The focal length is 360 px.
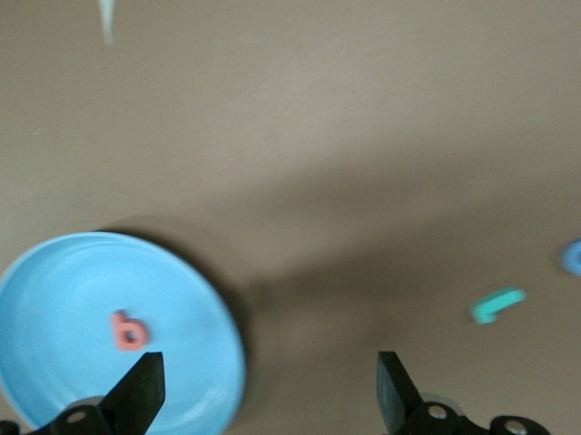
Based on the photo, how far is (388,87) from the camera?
23.4 cm

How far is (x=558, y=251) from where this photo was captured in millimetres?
244

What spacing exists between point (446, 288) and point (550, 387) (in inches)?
4.41

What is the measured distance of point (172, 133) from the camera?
0.837 feet

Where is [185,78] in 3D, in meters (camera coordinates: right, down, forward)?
(-0.071, -0.094, 0.246)

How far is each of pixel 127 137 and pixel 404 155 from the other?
19.4 centimetres

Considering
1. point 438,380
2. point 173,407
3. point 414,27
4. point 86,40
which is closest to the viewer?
point 414,27

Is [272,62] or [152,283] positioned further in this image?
[152,283]

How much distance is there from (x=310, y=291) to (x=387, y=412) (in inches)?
5.51

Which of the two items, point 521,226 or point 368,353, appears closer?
point 521,226

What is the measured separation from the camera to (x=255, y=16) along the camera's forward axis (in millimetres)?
234

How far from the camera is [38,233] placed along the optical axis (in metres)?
0.281

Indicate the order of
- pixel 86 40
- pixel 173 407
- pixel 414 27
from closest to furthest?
1. pixel 414 27
2. pixel 86 40
3. pixel 173 407

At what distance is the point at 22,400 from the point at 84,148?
0.209 meters

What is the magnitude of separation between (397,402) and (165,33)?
9.91 inches

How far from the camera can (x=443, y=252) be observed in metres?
0.252

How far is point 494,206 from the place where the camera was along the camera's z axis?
24.2cm

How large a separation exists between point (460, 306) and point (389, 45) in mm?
187

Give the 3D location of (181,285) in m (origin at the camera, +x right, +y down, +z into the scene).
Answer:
(-0.081, 0.051, 0.269)

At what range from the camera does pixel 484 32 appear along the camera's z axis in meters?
0.222

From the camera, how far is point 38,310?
28.6 centimetres

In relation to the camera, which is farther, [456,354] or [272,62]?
[456,354]

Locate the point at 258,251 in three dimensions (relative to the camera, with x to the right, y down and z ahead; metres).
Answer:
(-0.023, 0.025, 0.266)
